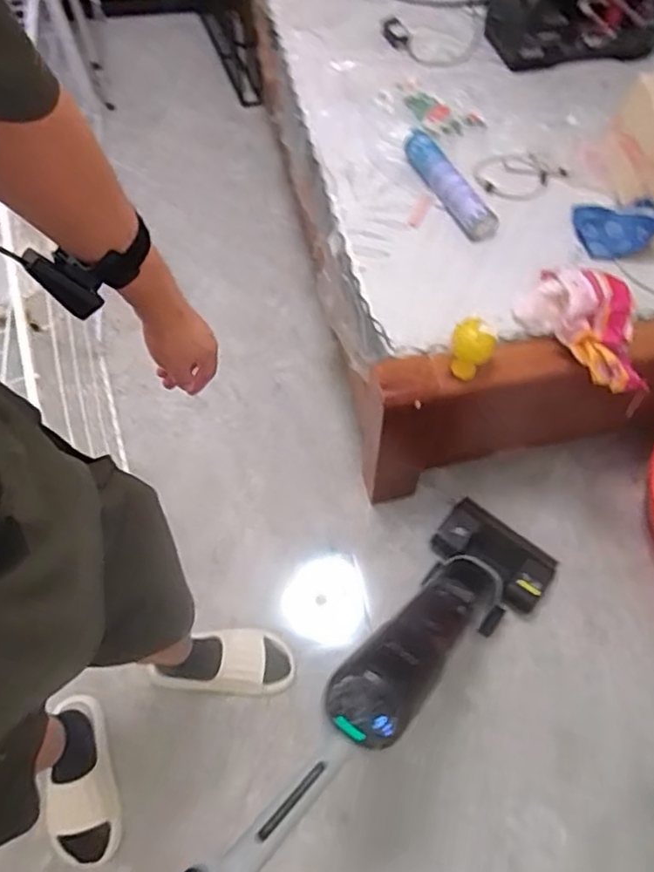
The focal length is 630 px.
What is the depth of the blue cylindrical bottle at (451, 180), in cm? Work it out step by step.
Edge pixels: (407, 136), (490, 238)
True size: about 29.6 cm
Size in the image = sqrt((490 - 407)^2 + (238 - 136)^2) = 132 px
Depth = focal length * true size / size in the image = 630 * 29.6 / 132 = 141.3 cm
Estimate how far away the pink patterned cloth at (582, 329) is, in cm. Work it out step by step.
Edge pixels: (526, 293), (646, 390)
True size: about 29.9 cm
Size in the image = sqrt((646 - 526)^2 + (390 - 293)^2) = 154 px
Depth = focal length * true size / size in the image = 630 * 29.9 / 154 = 122.3 cm
